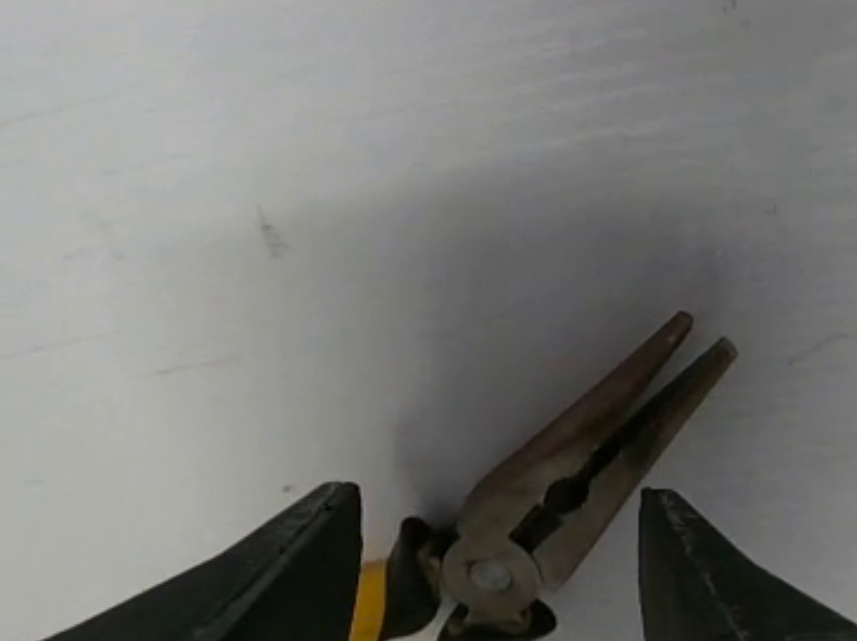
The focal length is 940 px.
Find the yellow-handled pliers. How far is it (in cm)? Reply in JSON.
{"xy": [532, 518], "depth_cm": 16.2}
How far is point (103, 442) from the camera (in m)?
0.184
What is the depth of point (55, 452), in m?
0.188
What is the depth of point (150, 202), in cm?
15.4
